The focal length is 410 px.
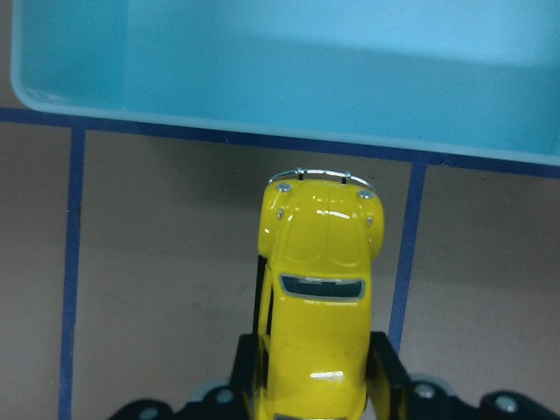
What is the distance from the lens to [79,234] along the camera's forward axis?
0.961 ft

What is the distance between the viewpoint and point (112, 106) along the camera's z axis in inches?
10.51

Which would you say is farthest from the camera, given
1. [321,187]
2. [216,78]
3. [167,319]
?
[167,319]

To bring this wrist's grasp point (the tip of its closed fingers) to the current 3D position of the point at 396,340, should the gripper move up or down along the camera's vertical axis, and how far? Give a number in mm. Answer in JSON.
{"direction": "down", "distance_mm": 39}

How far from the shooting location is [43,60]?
197 millimetres

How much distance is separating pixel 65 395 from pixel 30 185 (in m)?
0.160

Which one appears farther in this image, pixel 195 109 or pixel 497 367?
pixel 497 367

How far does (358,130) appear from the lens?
28.1 cm

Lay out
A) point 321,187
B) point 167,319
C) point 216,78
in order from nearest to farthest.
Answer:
point 321,187 → point 216,78 → point 167,319

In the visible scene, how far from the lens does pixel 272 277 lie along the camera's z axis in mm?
144

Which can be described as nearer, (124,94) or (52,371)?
(124,94)

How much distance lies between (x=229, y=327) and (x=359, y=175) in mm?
145

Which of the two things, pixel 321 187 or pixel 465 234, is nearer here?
pixel 321 187

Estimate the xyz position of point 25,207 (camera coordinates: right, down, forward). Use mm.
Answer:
(-184, -2, 291)

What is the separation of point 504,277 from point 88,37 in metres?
0.317

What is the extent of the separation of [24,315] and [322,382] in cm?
26.2

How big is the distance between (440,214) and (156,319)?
22.0cm

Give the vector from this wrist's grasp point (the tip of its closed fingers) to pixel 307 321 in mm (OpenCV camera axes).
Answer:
(-3, -20, -24)

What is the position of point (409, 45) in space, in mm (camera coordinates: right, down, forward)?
(86, -111, 275)

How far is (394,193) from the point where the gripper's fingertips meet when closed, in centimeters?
16.1

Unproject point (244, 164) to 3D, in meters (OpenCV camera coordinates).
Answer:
(-0.026, -0.032, 0.287)

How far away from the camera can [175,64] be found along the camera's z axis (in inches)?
10.93

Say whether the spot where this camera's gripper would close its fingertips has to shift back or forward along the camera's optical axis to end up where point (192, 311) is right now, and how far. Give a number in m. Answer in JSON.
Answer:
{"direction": "forward", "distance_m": 0.139}

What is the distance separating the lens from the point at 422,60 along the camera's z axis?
0.904ft

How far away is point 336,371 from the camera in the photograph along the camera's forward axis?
0.447 feet

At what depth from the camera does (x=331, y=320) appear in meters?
0.136

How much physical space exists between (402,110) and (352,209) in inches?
6.30
